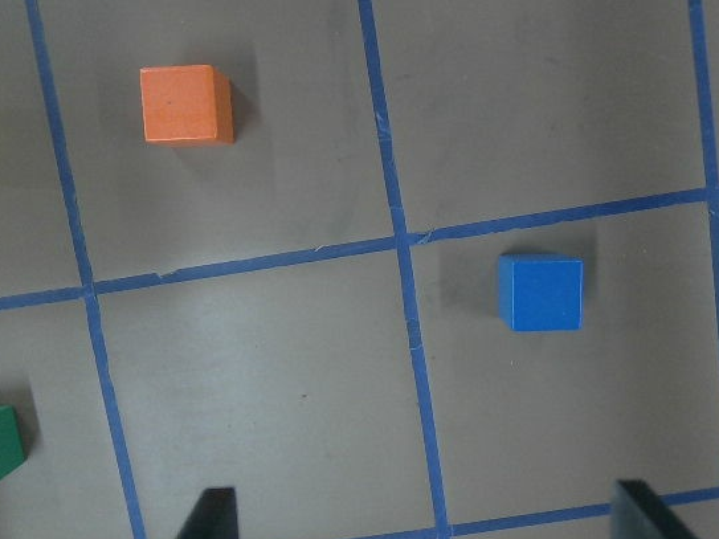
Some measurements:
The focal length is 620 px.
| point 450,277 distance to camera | 47 cm. |
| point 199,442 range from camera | 49 cm. |
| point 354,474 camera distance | 49 cm. |
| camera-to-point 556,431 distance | 48 cm. |
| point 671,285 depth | 46 cm. |
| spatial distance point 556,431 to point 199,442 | 28 cm. |
